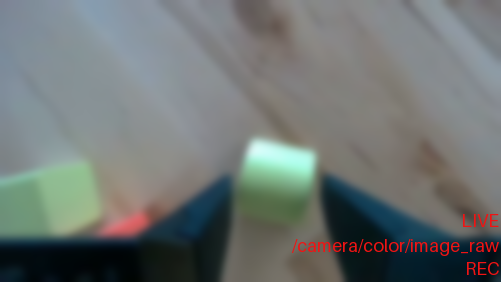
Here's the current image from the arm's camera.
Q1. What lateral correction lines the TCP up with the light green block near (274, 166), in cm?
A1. Close to 0.3 cm left.

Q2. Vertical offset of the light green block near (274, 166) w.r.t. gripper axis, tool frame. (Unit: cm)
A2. Shift 0.9 cm up to line up.

